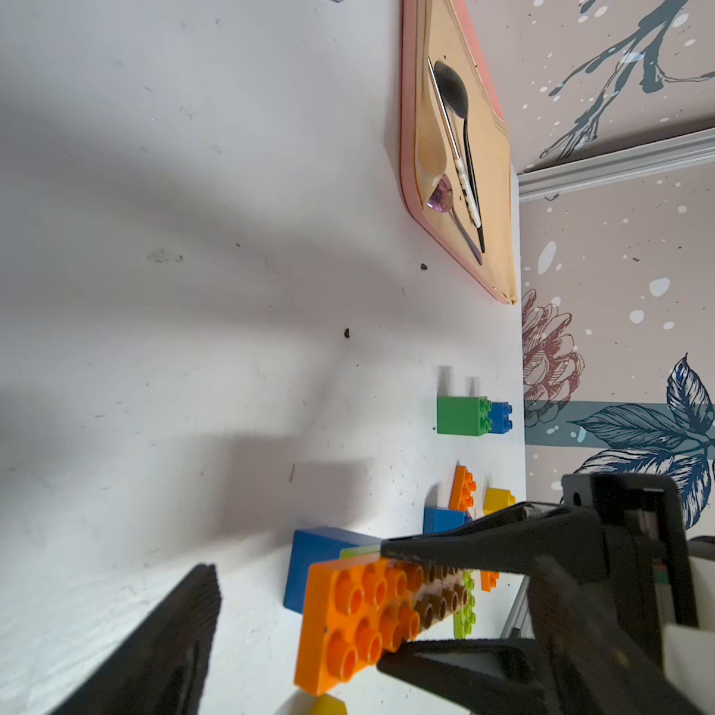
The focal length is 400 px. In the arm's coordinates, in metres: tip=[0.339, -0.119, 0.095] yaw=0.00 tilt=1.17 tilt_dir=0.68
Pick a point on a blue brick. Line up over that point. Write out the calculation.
Blue brick: at (318, 544)
Going straight down, the gripper lands at: (157, 531)
Error right in the picture ≈ 0.075 m
Error up in the picture ≈ -0.021 m
Picture right, in the arm's axes = (cos(yaw), sin(yaw)) = (cos(0.00), sin(0.00)) = (1.000, 0.000)
Picture up, in the arm's axes = (-sin(yaw), cos(yaw)) = (0.000, 1.000)
Move = error right × picture right + error up × picture up = 0.075 × (1.000, 0.000) + (-0.021) × (0.000, 1.000) = (0.075, -0.021) m
Goal = tip + move = (0.339, -0.119) + (0.075, -0.021) = (0.414, -0.140) m
Length of the move = √(0.075² + (-0.021)²) = 0.078 m
Lined up before the move (within 0.02 m)? 0.078 ≥ 0.02, so no
